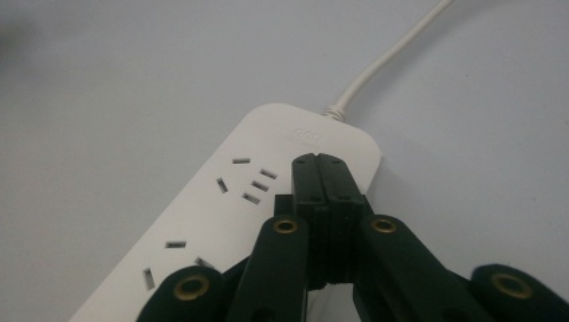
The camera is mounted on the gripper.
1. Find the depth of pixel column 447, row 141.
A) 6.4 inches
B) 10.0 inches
A)
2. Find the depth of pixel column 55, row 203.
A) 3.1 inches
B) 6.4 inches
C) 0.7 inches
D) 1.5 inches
B)
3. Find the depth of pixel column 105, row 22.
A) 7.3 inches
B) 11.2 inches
B)
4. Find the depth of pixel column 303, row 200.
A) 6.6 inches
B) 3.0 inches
B)
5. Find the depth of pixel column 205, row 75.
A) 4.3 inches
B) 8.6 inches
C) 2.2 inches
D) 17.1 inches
B)
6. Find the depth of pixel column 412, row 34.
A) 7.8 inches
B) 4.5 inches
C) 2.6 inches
A)
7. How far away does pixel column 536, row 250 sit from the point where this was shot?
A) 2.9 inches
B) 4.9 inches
B)
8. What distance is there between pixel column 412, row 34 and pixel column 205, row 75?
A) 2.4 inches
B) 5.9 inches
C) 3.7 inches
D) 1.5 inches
B)
